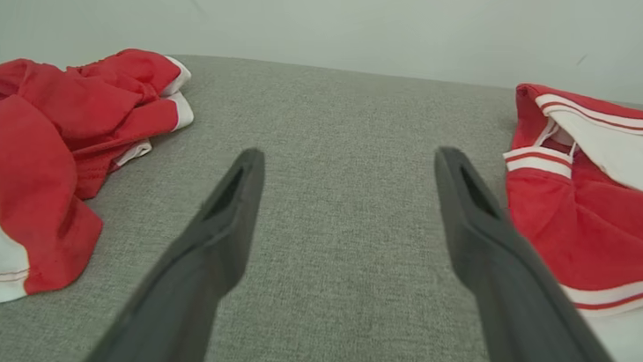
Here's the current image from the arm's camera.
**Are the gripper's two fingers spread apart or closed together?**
The gripper is open, with its fingers spread apart.

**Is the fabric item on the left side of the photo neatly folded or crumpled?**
It is crumpled.

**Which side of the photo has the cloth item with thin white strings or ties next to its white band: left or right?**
Right

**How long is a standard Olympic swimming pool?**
A standard Olympic swimming pool is 50 metres long.

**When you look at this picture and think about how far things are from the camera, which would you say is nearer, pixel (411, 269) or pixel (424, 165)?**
pixel (411, 269)

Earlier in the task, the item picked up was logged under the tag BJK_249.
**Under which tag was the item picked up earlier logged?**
Tag BJK_249

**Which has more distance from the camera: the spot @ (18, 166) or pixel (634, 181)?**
pixel (634, 181)

